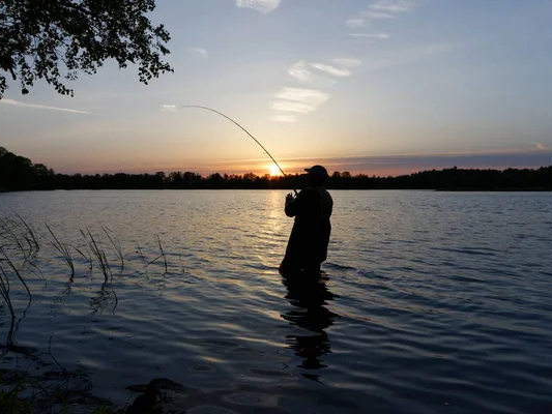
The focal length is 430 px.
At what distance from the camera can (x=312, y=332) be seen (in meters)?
7.64

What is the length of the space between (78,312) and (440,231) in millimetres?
24410

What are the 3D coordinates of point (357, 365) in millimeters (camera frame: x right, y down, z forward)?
(1176, 2291, 6182)

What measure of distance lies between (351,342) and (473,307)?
12.8 feet

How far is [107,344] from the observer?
6.87 meters

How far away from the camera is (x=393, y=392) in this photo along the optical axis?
17.5 feet

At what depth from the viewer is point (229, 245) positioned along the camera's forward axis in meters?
21.1

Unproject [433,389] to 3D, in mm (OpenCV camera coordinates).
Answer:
(1976, 2299, 5427)

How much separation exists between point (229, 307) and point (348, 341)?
3100 millimetres

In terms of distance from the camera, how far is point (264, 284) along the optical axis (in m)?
12.0

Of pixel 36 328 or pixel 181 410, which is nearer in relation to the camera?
pixel 181 410

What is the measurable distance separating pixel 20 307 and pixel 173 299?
3.24 m

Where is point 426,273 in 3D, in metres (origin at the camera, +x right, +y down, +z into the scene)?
(4.82, 2.15, 13.89)

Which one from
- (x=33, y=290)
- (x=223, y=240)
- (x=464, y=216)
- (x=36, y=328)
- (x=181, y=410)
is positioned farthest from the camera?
(x=464, y=216)

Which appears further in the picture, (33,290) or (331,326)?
(33,290)

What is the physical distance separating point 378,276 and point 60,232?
69.0ft

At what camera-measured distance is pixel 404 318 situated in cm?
872

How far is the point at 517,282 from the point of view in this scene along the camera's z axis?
12437 mm

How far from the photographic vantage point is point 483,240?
22.8 m

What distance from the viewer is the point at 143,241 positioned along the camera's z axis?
72.1ft

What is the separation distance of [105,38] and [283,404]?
10.3 meters

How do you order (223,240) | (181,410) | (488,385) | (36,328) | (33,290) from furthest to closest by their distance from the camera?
(223,240)
(33,290)
(36,328)
(488,385)
(181,410)
